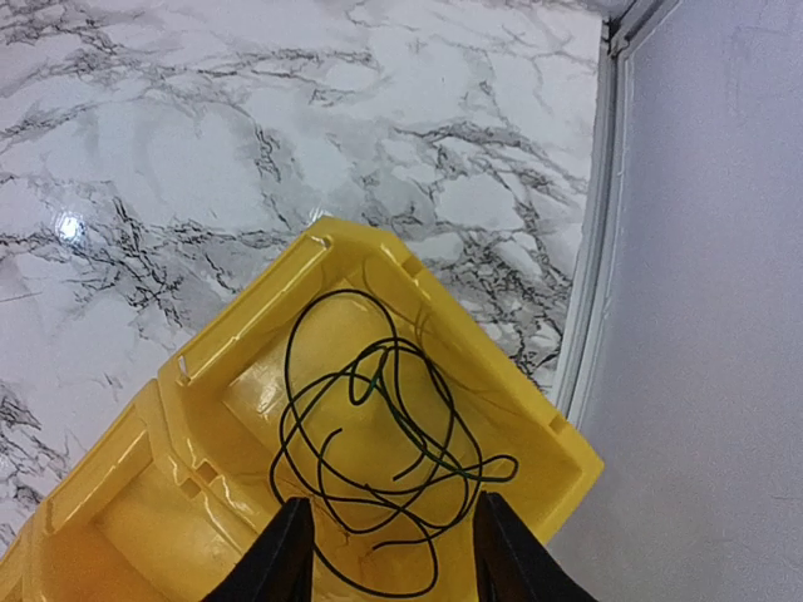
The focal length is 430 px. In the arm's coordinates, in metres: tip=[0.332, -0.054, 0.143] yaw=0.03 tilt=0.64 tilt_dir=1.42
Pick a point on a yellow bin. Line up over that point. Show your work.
Yellow bin: at (168, 501)
Going straight down, the gripper lands at: (359, 438)
Offset right in the picture ≈ -0.111 m
Offset up in the picture ≈ -0.041 m
Picture right, in the arm's axes = (cos(yaw), sin(yaw)) = (cos(0.03), sin(0.03)) = (1.000, 0.030)
Picture up, in the arm's axes = (-sin(yaw), cos(yaw)) = (-0.030, 1.000)
Move = offset right · picture right + offset up · picture up = -0.111 · (1.000, 0.030) + (-0.041) · (-0.030, 1.000) = (-0.110, -0.044) m
Target = tip + move = (0.332, -0.054) + (-0.110, -0.044) = (0.222, -0.098) m
Distance to move = √((-0.110)² + (-0.044)²) = 0.118 m
Lined up before the move (within 0.02 m)? 0.118 ≥ 0.02, so no
